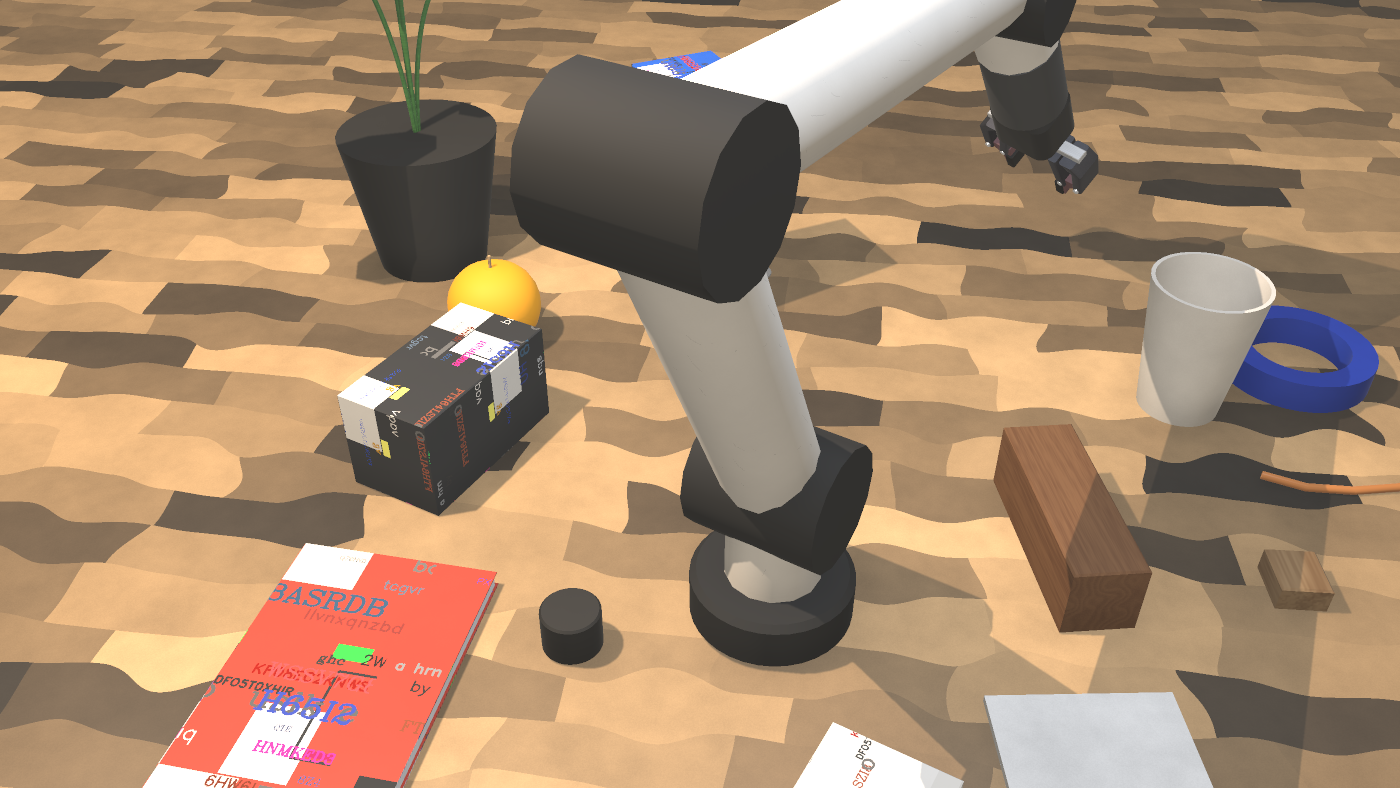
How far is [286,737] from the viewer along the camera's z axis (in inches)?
25.65

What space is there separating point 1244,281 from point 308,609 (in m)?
0.682

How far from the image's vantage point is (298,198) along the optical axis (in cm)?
117.6

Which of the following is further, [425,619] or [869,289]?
[869,289]

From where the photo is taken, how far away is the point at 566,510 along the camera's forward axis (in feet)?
2.674

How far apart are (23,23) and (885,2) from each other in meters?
1.405

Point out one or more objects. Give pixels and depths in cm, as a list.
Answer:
- cylinder (571, 626): 69.3 cm

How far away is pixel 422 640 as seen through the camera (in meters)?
0.707

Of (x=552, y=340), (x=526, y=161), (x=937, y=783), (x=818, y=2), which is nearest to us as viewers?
(x=526, y=161)

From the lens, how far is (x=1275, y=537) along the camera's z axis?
79.7cm

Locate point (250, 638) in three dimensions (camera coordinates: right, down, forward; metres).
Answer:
(-0.265, 0.144, 0.708)

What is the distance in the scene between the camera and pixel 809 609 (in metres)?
0.696

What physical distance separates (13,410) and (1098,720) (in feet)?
2.592

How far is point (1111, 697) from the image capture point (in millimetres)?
684

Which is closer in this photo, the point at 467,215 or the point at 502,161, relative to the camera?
the point at 467,215

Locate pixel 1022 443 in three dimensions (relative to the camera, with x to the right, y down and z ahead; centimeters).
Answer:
(21.4, 3.3, 79.7)

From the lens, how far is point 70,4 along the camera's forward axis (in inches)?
63.83

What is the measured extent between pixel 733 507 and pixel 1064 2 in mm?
392
